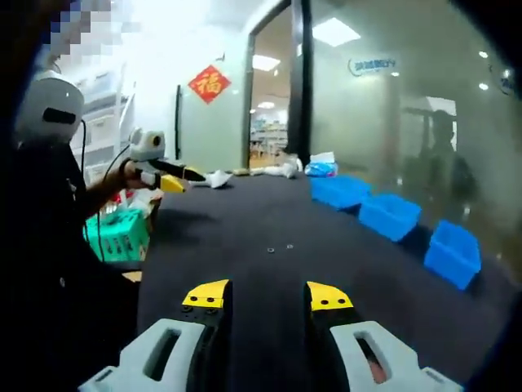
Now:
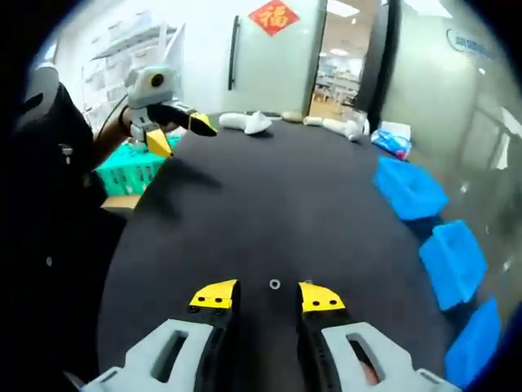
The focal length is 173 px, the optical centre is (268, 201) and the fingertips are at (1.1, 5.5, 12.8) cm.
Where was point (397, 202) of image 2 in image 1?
[332, 201]
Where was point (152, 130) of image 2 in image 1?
[164, 174]
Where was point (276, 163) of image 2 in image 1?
[242, 201]
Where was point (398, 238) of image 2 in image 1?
[339, 223]
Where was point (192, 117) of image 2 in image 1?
[185, 169]
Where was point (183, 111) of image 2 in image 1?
[176, 165]
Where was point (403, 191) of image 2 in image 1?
[334, 192]
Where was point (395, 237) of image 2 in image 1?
[337, 224]
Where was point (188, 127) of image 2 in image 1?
[182, 177]
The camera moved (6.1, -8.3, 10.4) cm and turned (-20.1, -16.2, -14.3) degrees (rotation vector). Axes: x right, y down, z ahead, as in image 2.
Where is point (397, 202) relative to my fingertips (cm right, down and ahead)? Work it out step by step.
Match in image 1: (332, 201)
Lens distortion: large, but it mostly cancels out here
Corrected for the turn = (332, 201) rotated by (20.1, 16.2, 14.3) degrees = (407, 160)
Parallax in y = 160 − 202 = -42 px
Pixels from centre = 160 − 201 = -41 px
Depth = (focal length × move down − pixels from centre × move ahead) / parallax = (173 × (-8.3) − (-41) × 10.4) / (-42) = (-1435.9 − (-426.4)) / (-42) = -1009.5 / (-42) = 24.0 cm
Right of the camera ≈ 22.3 cm
Down from the camera ≈ 0.2 cm
Offset = (right, down, depth) − fingertips = (22.3, 0.2, 24.0) − (1.1, 5.5, 12.8) = (21.2, -5.3, 11.2) cm
Would closing now pinch that exact spot? no
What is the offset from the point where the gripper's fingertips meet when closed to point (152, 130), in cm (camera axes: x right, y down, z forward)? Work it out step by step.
Match in image 1: (164, 174)
Lens distortion: too large to triangulate
Depth ≈ 16.9 cm
Right of the camera ≈ -14.8 cm
Down from the camera ≈ -9.0 cm
Offset = (right, down, depth) − fingertips = (-14.8, -9.0, 16.9) − (1.1, 5.5, 12.8) = (-15.9, -14.5, 4.1) cm
Would closing now pinch that exact spot? no
